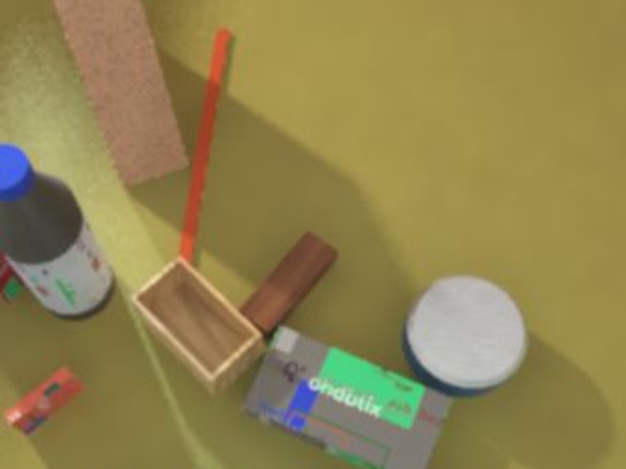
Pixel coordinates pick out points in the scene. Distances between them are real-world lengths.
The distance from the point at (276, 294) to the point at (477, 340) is 147 millimeters.
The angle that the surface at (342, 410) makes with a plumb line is 90 degrees.
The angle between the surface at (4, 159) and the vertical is 90 degrees.
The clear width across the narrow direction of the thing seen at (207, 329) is 41 millimeters.
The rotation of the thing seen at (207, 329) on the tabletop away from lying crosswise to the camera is 44 degrees.
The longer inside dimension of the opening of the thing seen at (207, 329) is 79 millimeters.
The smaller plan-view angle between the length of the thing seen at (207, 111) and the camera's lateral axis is 85 degrees.
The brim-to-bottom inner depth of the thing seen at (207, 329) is 37 millimeters.
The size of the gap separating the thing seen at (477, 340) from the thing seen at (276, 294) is 69 millimeters.
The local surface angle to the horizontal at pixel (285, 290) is 1 degree.
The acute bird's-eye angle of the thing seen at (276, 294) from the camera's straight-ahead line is 33 degrees.
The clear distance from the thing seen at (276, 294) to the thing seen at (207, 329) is 5 millimeters.
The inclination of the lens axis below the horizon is 63 degrees.
